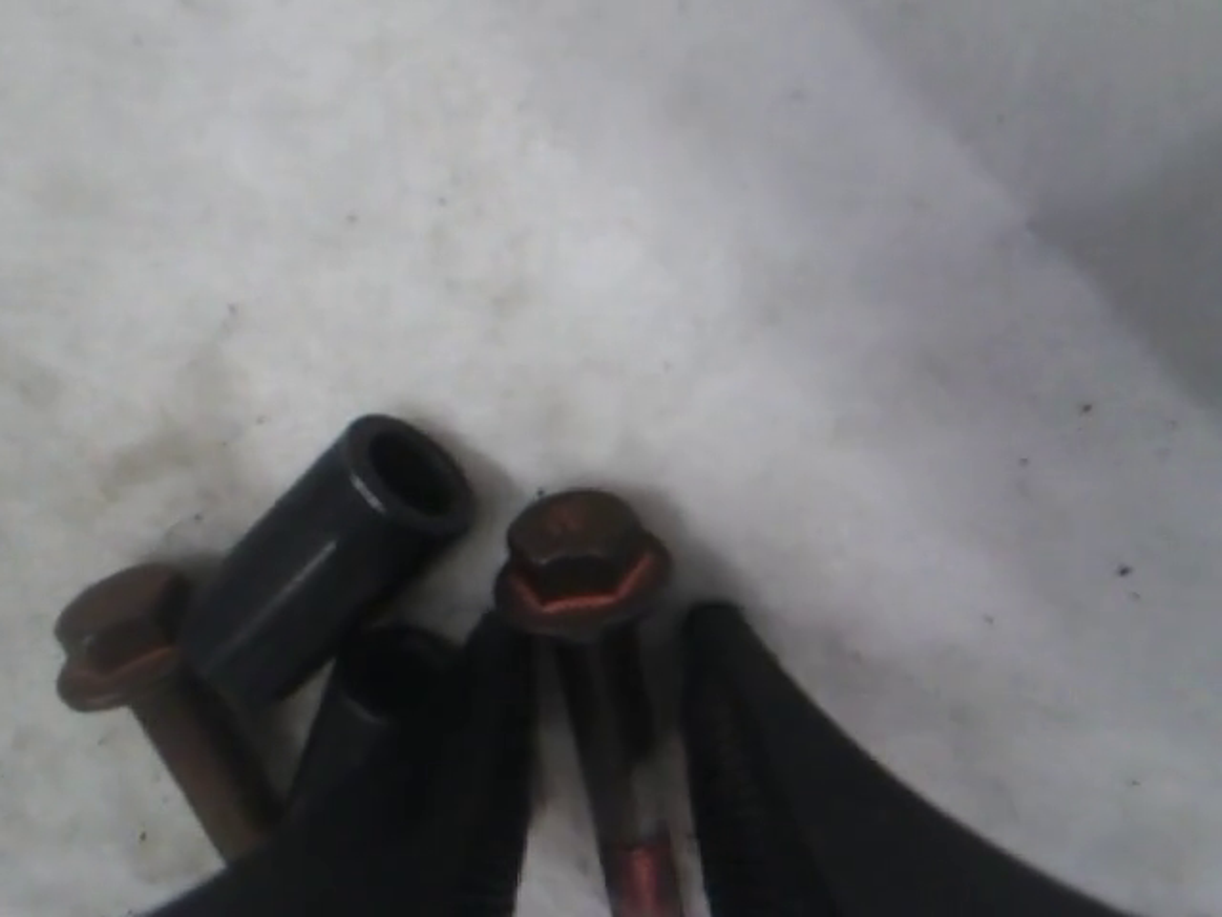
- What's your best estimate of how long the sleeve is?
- 3.8 cm
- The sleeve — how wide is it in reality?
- 1.6 cm
